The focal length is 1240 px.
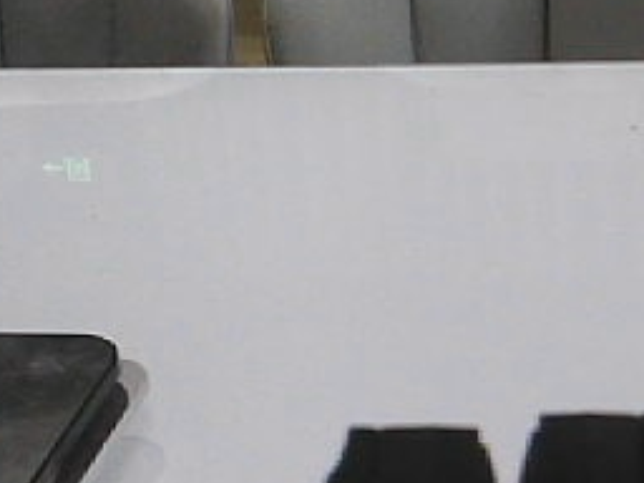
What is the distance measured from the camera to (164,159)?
765 millimetres

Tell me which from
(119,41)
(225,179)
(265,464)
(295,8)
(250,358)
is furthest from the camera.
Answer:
(119,41)

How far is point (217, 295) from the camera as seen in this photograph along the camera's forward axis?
593 millimetres

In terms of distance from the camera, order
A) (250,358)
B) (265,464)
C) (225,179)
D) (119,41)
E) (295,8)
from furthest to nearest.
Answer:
(119,41) > (295,8) > (225,179) > (250,358) > (265,464)

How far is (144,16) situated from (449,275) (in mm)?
650

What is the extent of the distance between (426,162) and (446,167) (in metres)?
0.016

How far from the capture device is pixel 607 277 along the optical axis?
57.4 centimetres

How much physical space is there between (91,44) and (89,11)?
31 millimetres

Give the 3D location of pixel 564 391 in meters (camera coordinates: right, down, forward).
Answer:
(0.097, 0.060, 0.491)

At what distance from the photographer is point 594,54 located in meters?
1.139

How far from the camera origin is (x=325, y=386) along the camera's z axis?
51.2cm

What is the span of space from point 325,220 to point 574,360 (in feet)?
0.634

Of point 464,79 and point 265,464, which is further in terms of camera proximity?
point 464,79

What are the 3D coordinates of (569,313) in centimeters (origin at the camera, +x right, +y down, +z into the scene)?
(11.0, 3.2, 54.6)

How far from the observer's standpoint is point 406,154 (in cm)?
74.0

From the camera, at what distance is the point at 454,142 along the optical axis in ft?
2.464

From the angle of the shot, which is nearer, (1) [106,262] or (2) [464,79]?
(1) [106,262]

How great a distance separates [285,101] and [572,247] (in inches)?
11.76

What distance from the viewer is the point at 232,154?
2.492ft

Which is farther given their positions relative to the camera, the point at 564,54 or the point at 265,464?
the point at 564,54

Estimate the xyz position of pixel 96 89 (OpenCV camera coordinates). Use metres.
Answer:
(-0.157, -0.108, 0.899)

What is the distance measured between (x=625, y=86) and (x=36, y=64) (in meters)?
0.655

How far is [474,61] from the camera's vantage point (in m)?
1.167
